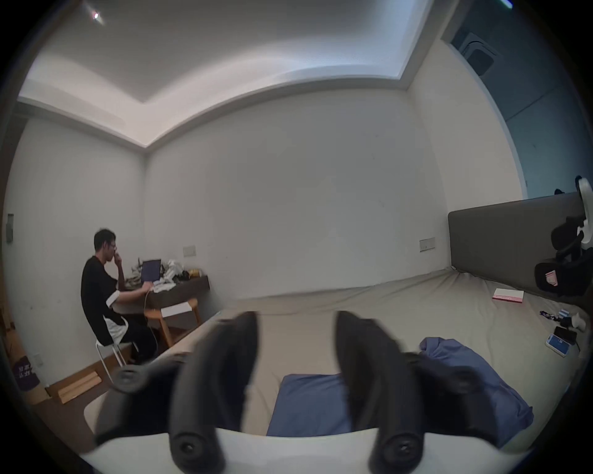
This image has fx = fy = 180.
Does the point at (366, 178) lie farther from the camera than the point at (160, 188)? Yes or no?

no

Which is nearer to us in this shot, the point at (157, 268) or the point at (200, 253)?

the point at (157, 268)

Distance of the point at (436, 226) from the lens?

1.23 m

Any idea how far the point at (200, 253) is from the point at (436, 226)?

2.20 m

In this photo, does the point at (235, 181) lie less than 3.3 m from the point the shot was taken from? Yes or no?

yes

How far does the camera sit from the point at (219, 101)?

1.36 m

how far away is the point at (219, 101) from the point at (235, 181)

0.97 m

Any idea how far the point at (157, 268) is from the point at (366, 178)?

1.94 m

